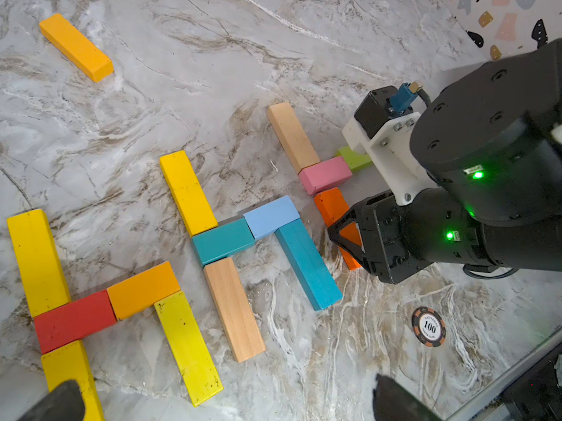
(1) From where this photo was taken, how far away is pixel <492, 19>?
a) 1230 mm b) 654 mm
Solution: b) 654 mm
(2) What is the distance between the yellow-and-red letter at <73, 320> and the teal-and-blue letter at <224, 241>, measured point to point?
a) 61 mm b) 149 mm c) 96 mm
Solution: b) 149 mm
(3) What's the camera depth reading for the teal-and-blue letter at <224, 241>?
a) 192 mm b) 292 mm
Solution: b) 292 mm
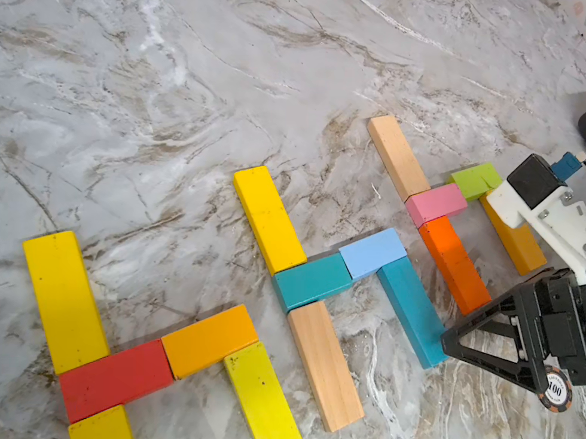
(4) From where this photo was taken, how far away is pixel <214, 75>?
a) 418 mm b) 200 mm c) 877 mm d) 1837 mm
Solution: a) 418 mm
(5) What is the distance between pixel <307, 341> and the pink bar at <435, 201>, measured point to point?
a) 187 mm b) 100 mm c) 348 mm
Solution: a) 187 mm
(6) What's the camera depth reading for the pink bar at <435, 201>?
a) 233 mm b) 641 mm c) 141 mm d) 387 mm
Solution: d) 387 mm
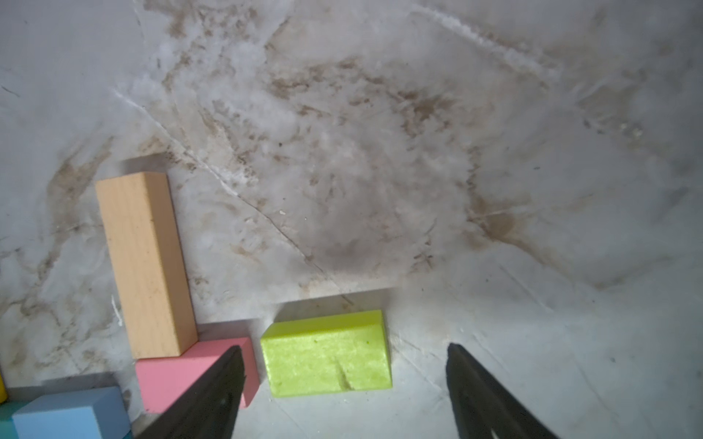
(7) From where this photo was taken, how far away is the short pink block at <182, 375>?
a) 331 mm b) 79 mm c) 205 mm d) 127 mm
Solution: d) 127 mm
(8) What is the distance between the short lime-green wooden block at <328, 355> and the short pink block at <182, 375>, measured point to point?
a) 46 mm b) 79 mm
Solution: b) 79 mm
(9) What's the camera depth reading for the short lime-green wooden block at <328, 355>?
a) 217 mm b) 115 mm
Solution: b) 115 mm
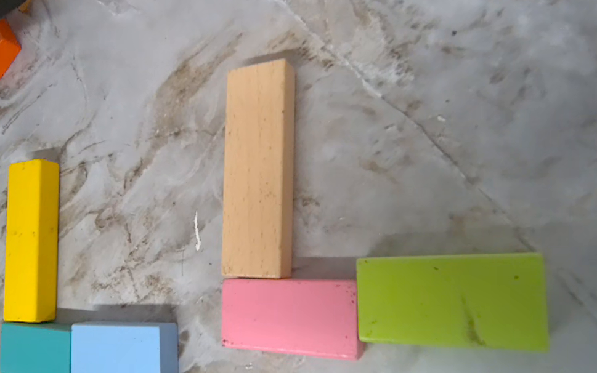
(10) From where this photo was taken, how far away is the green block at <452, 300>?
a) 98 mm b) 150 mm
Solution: b) 150 mm
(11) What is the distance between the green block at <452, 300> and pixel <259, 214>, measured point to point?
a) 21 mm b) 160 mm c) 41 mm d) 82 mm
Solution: d) 82 mm
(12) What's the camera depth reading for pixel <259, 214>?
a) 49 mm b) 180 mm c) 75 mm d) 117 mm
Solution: b) 180 mm
